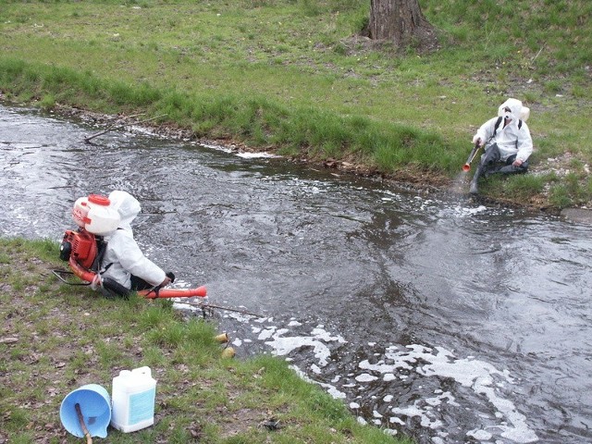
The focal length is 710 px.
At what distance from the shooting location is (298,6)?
2677cm

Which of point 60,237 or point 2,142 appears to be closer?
point 60,237

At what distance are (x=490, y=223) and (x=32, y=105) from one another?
41.3 ft

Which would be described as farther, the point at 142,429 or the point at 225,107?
the point at 225,107

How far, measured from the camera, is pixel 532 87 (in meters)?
17.3

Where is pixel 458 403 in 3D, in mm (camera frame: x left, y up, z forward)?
(-1591, -1782, 6914)

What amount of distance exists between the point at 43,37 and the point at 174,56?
555cm

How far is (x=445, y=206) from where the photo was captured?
12.6 m

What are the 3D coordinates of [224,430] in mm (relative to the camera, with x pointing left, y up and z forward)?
(590, -1717, 5805)

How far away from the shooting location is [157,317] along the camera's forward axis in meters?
7.67

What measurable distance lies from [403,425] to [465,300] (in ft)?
9.68

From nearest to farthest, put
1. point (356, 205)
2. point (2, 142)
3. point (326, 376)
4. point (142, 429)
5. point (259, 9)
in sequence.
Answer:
point (142, 429), point (326, 376), point (356, 205), point (2, 142), point (259, 9)

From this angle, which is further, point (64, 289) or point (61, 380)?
point (64, 289)

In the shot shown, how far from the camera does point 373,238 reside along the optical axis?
11.0 meters

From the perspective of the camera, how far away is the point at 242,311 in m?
8.55

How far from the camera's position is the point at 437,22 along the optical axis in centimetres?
2144

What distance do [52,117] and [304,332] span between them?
39.6 ft

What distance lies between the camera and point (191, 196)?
41.2ft

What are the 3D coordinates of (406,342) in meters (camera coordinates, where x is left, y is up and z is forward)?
(-1.25, -1.37, 8.01)

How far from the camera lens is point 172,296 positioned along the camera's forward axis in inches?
322

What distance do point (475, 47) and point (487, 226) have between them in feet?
30.9

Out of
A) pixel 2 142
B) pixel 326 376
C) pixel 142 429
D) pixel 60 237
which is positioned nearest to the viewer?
pixel 142 429

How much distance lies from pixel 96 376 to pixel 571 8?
58.2ft
